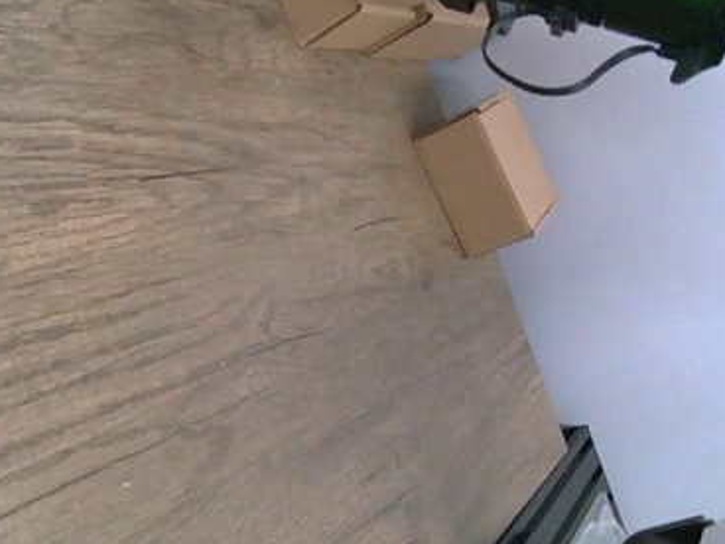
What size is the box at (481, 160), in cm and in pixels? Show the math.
True span: about 11.0 cm
Opposite edges: (461, 116), (519, 239)
Span in the image = sqrt((519 - 461)^2 + (239 - 116)^2) = 136 px
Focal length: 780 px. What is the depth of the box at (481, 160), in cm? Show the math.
Depth = focal length * true span / span in the image = 780 * 11.0 / 136 = 63.1 cm
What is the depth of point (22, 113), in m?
0.343
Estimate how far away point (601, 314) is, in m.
0.744
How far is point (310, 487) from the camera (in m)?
0.425
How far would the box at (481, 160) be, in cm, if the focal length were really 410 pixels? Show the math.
Depth = focal length * true span / span in the image = 410 * 11.0 / 136 = 33.2 cm
